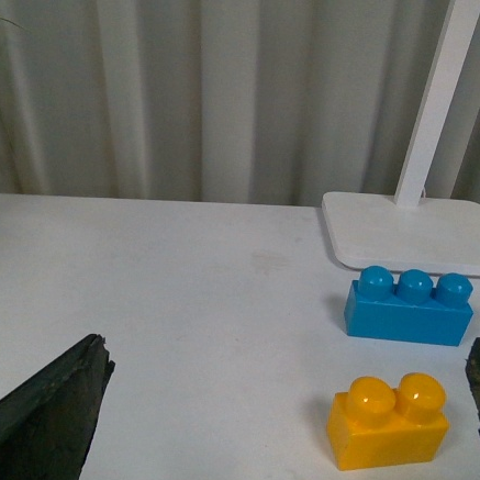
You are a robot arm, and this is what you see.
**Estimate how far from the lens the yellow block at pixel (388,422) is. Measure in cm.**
Around 25.4 cm

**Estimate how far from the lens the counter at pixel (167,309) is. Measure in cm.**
Around 40.0 cm

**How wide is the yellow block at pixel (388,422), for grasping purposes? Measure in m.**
Around 0.072 m

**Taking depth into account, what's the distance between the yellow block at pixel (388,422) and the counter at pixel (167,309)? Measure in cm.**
Around 21.8 cm

